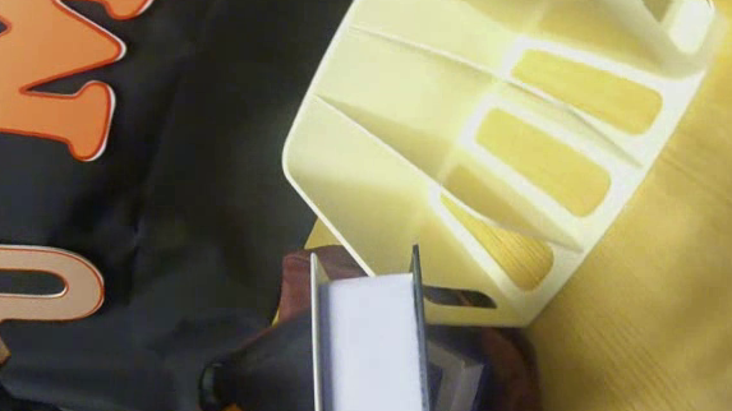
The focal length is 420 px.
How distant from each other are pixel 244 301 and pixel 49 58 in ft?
2.022

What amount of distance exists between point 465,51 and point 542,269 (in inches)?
9.89

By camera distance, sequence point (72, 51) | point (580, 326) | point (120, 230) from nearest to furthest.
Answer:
point (580, 326) → point (72, 51) → point (120, 230)

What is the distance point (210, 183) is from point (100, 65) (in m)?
0.271

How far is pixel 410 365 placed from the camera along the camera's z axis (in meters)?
0.120

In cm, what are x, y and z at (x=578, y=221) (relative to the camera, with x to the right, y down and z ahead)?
(16.9, 0.9, 29.6)

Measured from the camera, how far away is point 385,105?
0.395 m

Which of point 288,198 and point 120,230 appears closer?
point 120,230

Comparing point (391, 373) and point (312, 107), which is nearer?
point (391, 373)

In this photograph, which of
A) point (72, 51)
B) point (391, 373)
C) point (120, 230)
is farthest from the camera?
point (120, 230)

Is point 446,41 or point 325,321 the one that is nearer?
point 325,321

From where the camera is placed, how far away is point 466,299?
0.989ft

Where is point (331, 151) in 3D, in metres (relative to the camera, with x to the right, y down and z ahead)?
(-0.033, -0.061, 0.399)

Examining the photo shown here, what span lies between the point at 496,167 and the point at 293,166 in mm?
197

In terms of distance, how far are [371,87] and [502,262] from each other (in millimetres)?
222

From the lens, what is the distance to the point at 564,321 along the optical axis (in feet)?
0.928

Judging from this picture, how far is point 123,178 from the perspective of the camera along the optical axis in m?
0.505

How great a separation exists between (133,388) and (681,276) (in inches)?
37.59

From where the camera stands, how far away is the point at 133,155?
492 millimetres

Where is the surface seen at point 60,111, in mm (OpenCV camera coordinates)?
(-372, -151, 393)

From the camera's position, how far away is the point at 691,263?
0.673 feet

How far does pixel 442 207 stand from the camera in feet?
1.443

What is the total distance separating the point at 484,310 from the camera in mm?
294
